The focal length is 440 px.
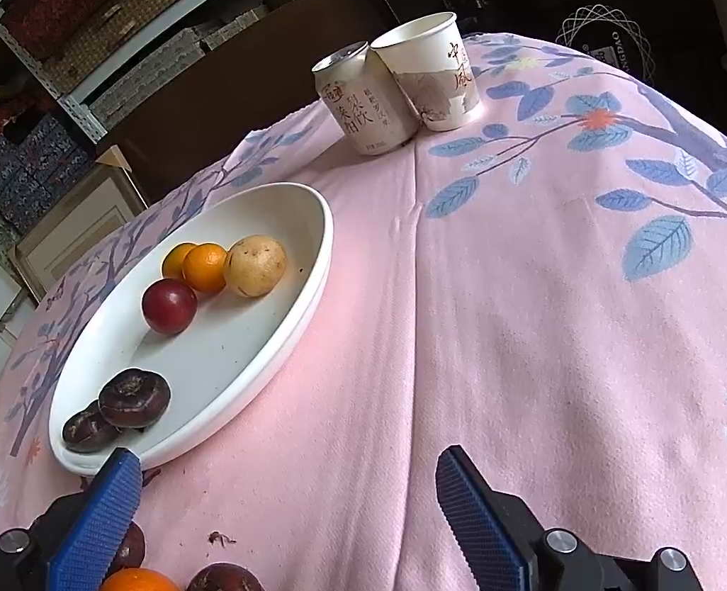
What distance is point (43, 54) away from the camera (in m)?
0.84

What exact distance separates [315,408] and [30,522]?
26.8 cm

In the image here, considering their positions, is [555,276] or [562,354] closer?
[562,354]

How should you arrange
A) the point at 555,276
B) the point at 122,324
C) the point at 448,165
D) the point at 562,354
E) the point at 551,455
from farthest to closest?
the point at 122,324, the point at 448,165, the point at 555,276, the point at 562,354, the point at 551,455

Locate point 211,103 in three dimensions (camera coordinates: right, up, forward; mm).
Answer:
(-390, 534, 1056)

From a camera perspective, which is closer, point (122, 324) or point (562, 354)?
point (562, 354)

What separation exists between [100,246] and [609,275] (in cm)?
72.6

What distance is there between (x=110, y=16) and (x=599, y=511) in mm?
1325

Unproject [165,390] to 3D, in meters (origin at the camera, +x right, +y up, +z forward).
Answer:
(-0.116, -0.055, 0.235)

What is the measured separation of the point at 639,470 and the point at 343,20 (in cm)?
111.6

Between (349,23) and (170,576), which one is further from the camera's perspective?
(349,23)

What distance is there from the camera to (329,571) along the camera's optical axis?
14.0cm

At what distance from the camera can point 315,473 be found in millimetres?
176

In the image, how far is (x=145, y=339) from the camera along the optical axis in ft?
1.05

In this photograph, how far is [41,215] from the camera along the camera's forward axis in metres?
1.28

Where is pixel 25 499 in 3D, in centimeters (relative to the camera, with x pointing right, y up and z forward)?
(-28.3, -17.1, 25.9)

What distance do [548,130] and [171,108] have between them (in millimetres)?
1109

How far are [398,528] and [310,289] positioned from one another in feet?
0.38

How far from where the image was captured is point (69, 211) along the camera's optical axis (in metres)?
1.15

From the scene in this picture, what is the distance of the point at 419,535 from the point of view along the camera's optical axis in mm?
136

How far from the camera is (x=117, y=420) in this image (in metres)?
0.21

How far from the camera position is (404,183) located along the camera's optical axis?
306 millimetres

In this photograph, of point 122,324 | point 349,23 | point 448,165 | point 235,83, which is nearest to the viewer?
point 448,165
